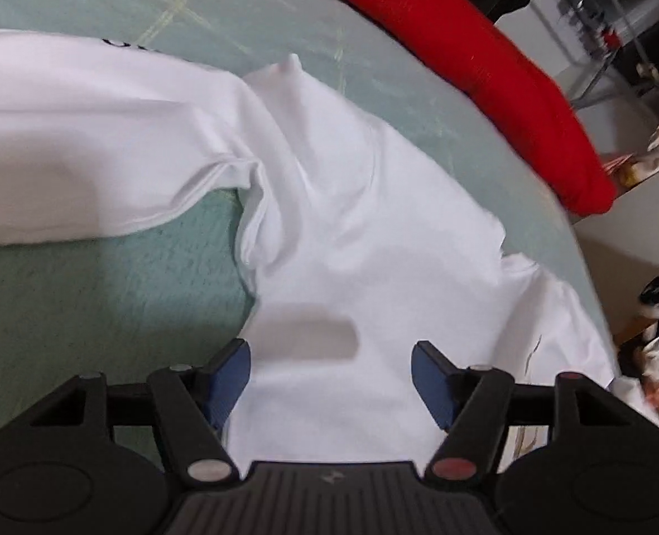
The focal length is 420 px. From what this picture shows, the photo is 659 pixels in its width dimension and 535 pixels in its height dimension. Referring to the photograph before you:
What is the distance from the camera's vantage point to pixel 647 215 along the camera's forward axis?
4.674 feet

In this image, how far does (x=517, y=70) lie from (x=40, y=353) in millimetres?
798

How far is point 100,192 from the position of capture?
13.1 centimetres

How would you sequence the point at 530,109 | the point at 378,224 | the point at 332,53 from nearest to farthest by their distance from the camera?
1. the point at 378,224
2. the point at 332,53
3. the point at 530,109

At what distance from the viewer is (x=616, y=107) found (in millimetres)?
1732

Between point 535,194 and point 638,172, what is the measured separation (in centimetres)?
139.7

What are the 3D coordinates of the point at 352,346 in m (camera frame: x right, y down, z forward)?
(0.010, 0.035, 0.183)

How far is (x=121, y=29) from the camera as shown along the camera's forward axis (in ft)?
0.60

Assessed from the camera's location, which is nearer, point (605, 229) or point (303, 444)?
point (303, 444)

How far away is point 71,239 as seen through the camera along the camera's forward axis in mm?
121

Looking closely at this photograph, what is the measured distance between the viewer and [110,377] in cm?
11.3

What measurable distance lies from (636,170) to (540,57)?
983 mm

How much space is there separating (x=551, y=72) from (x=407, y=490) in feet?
9.04

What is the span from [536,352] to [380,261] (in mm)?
199

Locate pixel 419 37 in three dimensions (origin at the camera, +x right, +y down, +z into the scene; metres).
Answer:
(0.128, -0.328, 0.521)

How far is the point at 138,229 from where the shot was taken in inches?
5.42

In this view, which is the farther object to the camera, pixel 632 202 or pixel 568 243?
pixel 632 202

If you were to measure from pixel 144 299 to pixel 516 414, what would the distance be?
120 mm

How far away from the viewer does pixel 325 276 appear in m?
0.18

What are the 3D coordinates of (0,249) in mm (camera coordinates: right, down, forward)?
(-105, -4, 102)

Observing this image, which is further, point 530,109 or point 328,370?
point 530,109

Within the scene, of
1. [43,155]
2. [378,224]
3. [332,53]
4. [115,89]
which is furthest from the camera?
[332,53]

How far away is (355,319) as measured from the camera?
19.0 centimetres
